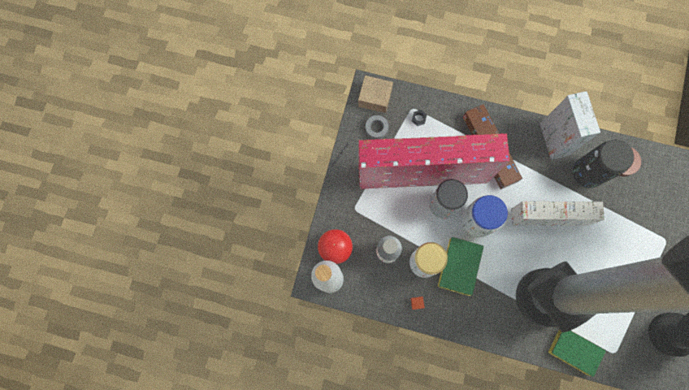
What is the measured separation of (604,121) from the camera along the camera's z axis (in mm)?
2174

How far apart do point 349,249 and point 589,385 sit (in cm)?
133.2

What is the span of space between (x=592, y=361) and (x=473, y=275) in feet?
0.990

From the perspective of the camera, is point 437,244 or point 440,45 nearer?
point 437,244

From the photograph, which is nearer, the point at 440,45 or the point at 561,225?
the point at 561,225

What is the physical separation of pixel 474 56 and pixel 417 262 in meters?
1.423

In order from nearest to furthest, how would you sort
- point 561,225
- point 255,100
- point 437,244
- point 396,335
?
point 437,244 < point 561,225 < point 396,335 < point 255,100

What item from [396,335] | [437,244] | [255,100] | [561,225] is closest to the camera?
[437,244]

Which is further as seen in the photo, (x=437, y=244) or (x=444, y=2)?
(x=444, y=2)

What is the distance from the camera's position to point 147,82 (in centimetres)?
226.5

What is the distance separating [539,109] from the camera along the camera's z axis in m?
2.193

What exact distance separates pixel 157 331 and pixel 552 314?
1537 mm

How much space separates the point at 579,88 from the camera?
7.236 ft

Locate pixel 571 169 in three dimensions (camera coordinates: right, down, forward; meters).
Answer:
(0.525, -0.059, 1.241)

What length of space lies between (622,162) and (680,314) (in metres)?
0.352

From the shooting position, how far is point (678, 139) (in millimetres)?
2116

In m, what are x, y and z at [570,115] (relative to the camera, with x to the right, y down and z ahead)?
(0.464, -0.163, 1.101)

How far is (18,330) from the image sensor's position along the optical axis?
81.43 inches

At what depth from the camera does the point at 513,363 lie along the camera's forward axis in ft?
6.539

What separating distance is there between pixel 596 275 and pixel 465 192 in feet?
1.035

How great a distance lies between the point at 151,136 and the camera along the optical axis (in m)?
2.215

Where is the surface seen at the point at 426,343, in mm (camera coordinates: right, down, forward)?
(310, 557, 2017)

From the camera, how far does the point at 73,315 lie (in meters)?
2.074
